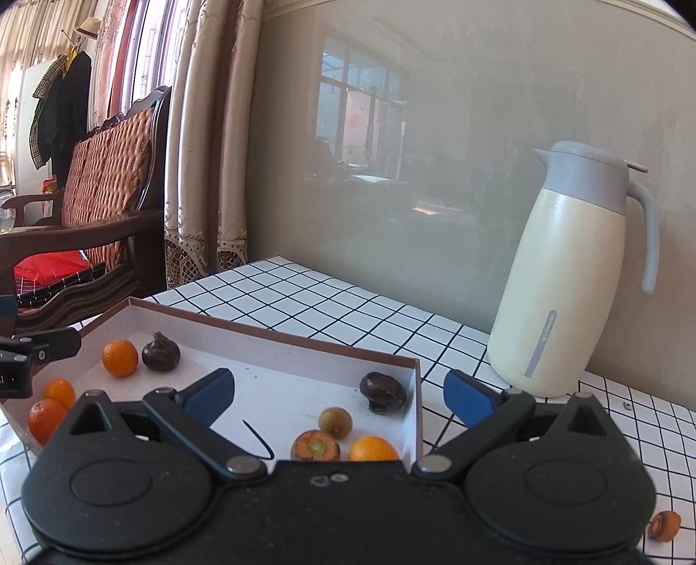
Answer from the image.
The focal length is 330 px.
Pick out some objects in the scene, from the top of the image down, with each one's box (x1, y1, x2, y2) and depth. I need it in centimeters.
1. beige curtain: [165, 0, 263, 287]; 62.5 cm
2. wooden sofa: [0, 87, 171, 334]; 76.3 cm
3. cream thermal jug: [488, 141, 659, 397]; 26.7 cm
4. white cardboard box: [3, 298, 422, 469]; 30.5 cm
5. dark brown water chestnut: [141, 332, 181, 372]; 28.4 cm
6. orange fruit: [102, 340, 139, 378]; 25.9 cm
7. dark brown water chestnut: [359, 372, 407, 414]; 26.5 cm
8. brown round fruit: [318, 407, 353, 440]; 23.9 cm
9. brown round fruit: [291, 430, 341, 461]; 21.4 cm
10. orange fruit: [348, 436, 400, 461]; 20.9 cm

